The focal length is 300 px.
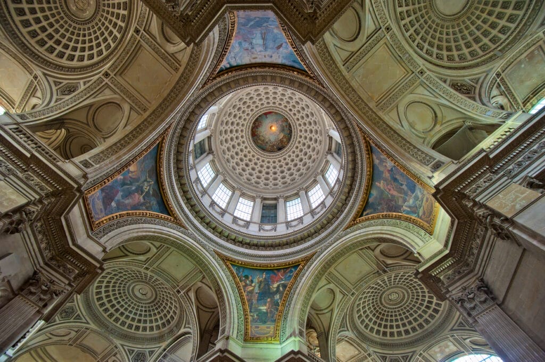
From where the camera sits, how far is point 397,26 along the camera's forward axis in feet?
36.6

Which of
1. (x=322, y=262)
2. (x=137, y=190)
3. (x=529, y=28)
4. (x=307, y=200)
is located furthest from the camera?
(x=307, y=200)

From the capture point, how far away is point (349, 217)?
1560cm

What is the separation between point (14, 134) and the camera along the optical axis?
27.1ft

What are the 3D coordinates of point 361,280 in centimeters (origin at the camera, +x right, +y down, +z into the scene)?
(468, 529, 1608)

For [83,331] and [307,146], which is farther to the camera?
[307,146]

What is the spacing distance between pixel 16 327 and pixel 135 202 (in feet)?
21.6

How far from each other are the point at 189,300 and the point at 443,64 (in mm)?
15851

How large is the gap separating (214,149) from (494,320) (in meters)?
19.4

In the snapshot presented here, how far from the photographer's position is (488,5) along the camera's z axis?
10688 millimetres

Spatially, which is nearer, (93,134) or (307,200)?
(93,134)

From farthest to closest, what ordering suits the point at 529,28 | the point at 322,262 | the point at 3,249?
the point at 322,262 → the point at 529,28 → the point at 3,249

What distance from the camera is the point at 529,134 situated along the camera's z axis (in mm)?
7488

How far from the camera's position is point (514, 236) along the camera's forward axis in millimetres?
6930

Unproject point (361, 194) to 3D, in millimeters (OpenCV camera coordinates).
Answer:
(4460, 666, 15227)

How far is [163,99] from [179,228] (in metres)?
6.47

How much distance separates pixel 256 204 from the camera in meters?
23.3

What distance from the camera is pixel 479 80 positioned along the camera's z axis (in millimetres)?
11203

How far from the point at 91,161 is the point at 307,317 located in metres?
13.2

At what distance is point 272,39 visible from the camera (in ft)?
40.6

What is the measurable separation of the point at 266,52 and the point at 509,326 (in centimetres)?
1218

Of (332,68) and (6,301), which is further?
(332,68)

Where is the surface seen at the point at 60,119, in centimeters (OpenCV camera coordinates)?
(-773, -223, 1109)
